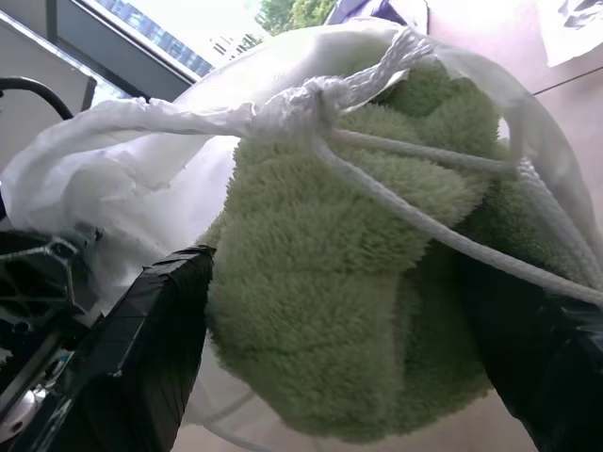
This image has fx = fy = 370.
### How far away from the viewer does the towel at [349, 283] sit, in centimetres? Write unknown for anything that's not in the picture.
6.7 centimeters.

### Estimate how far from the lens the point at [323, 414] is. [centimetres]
6.7 centimeters.

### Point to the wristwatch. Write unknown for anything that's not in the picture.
unknown

